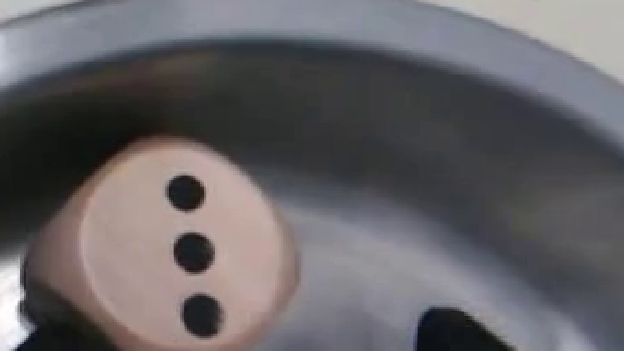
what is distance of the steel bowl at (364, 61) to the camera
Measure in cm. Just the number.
11.9

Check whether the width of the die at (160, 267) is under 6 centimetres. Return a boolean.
True

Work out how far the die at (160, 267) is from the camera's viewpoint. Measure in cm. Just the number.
11.6

